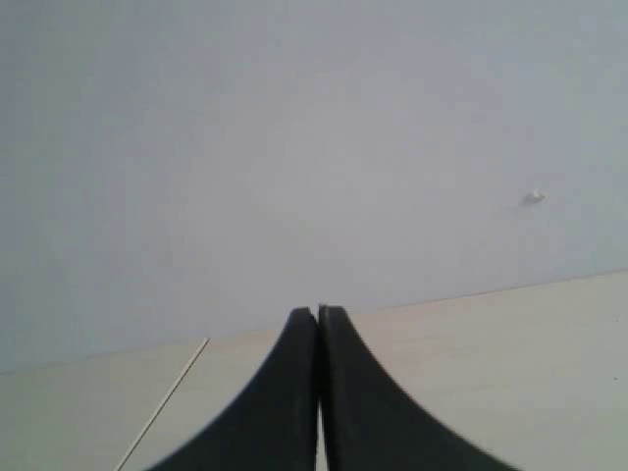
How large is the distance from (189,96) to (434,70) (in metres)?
0.30

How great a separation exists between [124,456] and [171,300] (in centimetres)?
24.0

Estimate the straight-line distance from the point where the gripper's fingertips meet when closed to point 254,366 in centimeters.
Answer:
57.5

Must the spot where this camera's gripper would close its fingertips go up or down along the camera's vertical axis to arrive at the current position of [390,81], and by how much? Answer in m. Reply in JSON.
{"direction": "up", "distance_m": 0.191}

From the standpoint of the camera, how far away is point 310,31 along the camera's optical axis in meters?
0.57

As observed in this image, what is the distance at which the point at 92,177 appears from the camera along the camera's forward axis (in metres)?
0.67

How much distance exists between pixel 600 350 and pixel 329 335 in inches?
20.61

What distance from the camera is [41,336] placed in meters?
0.79

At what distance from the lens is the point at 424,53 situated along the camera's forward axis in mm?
566

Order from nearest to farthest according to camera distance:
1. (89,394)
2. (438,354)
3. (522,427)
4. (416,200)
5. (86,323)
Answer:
1. (522,427)
2. (438,354)
3. (416,200)
4. (89,394)
5. (86,323)

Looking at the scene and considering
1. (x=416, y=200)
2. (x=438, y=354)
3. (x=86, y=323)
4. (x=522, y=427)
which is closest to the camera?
(x=522, y=427)

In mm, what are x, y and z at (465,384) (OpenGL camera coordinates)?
(161, -179, -513)

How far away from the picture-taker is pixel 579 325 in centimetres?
56.4

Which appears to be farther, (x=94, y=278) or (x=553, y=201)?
(x=94, y=278)

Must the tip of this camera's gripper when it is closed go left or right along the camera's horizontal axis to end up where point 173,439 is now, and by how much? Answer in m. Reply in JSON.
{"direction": "left", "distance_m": 0.159}

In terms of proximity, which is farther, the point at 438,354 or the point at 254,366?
the point at 254,366

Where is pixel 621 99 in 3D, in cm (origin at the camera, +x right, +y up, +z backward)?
(35.7, 13.2, -56.4)

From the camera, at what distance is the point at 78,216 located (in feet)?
2.30

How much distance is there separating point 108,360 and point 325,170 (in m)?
0.49

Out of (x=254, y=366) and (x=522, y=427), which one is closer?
(x=522, y=427)

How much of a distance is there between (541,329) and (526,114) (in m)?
0.26

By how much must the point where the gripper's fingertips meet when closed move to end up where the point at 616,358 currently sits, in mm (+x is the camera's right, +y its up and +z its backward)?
(307, -115, -375)

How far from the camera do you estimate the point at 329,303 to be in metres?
0.71

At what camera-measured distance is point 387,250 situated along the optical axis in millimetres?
669

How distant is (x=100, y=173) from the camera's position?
2.199ft

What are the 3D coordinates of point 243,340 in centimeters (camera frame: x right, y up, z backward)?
(-10.5, -19.6, -74.6)

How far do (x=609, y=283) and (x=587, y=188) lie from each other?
0.441 feet
